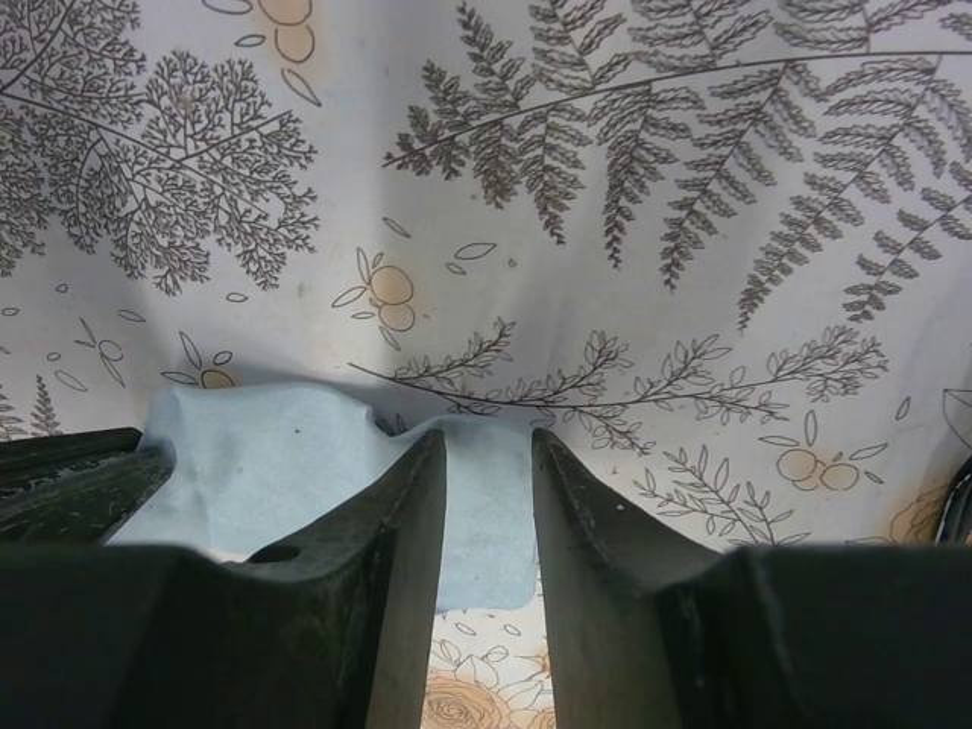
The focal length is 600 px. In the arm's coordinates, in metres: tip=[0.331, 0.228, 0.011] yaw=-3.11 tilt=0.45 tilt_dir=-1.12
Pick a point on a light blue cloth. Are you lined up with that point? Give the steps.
Light blue cloth: at (271, 456)
Spot straight below the gripper: (489, 437)
Error right in the picture ~ -0.061 m
Error up in the picture ~ -0.011 m
Picture right, in the arm's axes = (cos(yaw), sin(yaw)) = (cos(-3.11), sin(-3.11)) = (-1.000, -0.032)
Picture up, in the arm's axes = (-sin(yaw), cos(yaw)) = (0.032, -1.000)
Move = error right * picture right + error up * picture up = -0.061 * (-1.000, -0.032) + (-0.011) * (0.032, -1.000) = (0.061, 0.013) m
Target = tip + move = (0.331, 0.228) + (0.061, 0.013) = (0.392, 0.241) m
Distance to move = sqrt(0.061**2 + 0.013**2) = 0.062 m
Lined up (within 0.02 m)? 0.062 >= 0.02, so no
